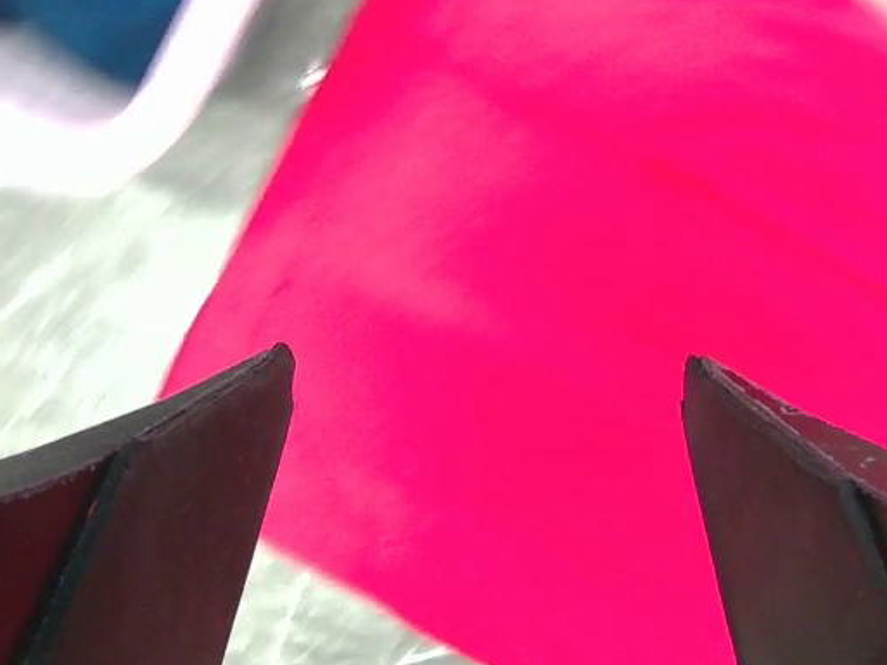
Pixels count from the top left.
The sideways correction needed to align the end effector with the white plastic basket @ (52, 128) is 11.5 cm to the left.
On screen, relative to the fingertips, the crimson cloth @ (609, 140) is higher.
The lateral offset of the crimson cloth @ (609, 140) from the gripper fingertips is 4.4 cm to the right.
